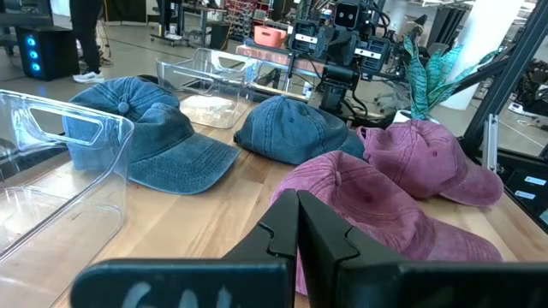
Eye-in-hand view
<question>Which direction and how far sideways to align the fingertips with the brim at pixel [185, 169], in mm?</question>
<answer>134 mm to the left, more or less.</answer>
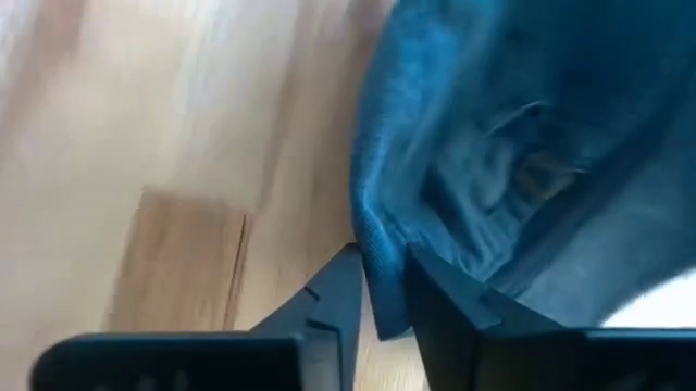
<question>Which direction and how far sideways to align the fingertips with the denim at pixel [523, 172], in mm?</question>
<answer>58 mm to the right, more or less.</answer>
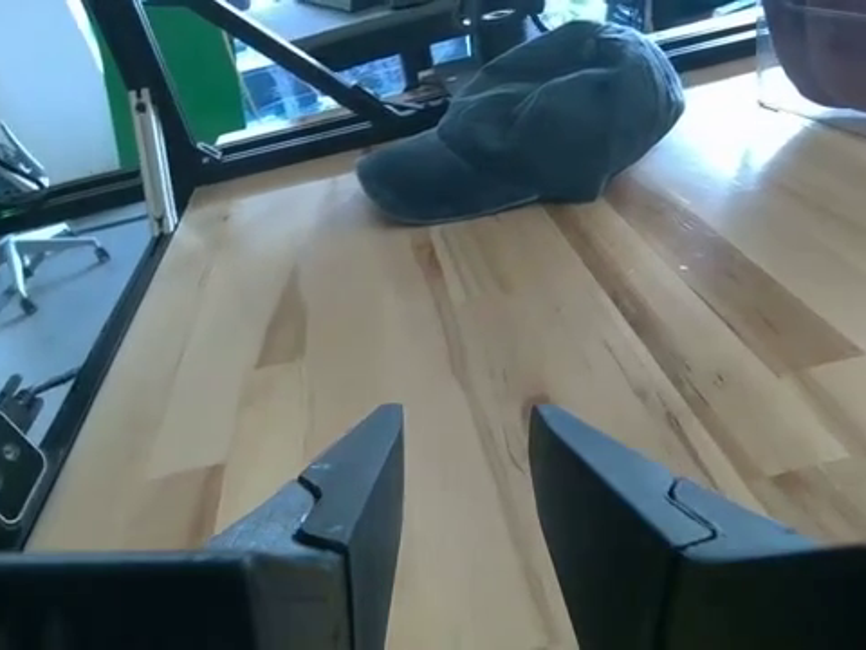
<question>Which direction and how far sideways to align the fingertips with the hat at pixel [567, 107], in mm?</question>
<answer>94 mm to the right, more or less.</answer>
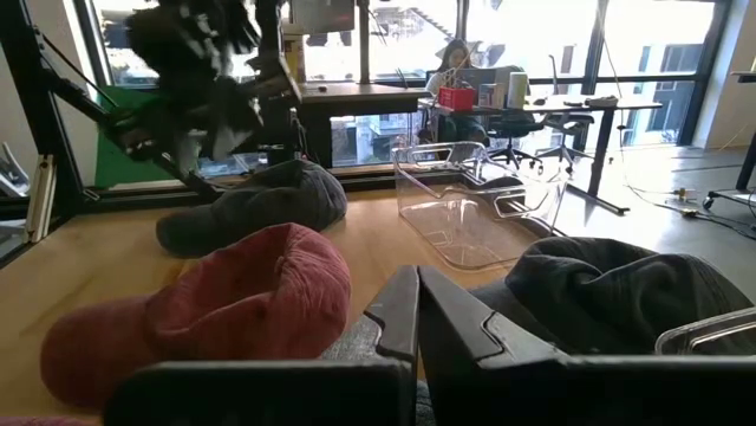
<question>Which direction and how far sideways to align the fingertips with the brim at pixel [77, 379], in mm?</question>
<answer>224 mm to the left, more or less.</answer>
